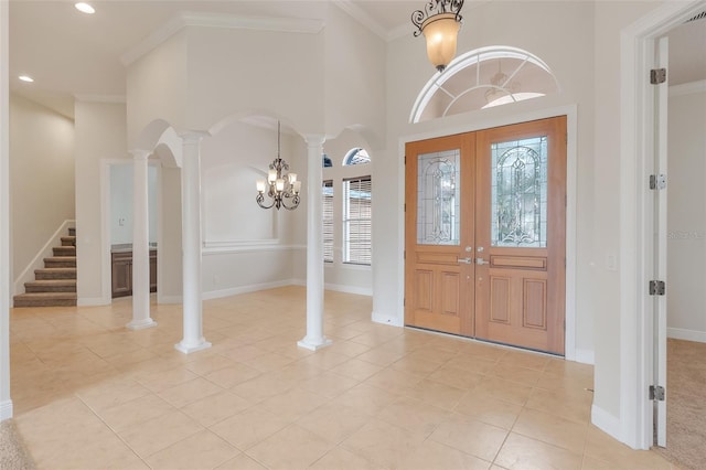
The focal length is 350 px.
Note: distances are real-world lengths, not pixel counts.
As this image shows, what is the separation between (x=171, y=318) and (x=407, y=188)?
4.05m

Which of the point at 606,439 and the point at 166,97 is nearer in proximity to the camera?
the point at 606,439

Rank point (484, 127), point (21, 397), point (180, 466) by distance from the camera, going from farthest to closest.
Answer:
point (484, 127) > point (21, 397) > point (180, 466)

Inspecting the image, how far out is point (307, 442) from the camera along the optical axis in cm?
223

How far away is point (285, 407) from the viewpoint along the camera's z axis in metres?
2.67

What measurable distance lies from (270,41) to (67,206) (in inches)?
248

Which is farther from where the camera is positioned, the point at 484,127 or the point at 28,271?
the point at 28,271

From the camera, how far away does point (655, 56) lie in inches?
86.5

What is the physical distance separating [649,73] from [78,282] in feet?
26.0

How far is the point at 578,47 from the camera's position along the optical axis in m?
3.46

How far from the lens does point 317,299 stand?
4.05m

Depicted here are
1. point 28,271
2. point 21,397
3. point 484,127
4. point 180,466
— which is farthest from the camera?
point 28,271

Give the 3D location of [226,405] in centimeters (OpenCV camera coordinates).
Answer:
(-98, 132, 271)

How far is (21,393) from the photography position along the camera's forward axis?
292 centimetres

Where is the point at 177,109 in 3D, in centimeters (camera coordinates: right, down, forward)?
(-199, -141, 395)

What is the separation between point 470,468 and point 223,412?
175 centimetres

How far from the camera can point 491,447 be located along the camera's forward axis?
7.17ft

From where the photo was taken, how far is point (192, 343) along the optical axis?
3.95 metres

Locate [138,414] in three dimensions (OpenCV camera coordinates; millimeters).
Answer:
(-1580, 1320, 2574)

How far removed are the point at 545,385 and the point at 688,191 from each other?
3.39 meters

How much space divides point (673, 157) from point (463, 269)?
3.09 meters

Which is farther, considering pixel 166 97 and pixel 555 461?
pixel 166 97

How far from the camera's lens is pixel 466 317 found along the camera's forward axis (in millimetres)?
4230
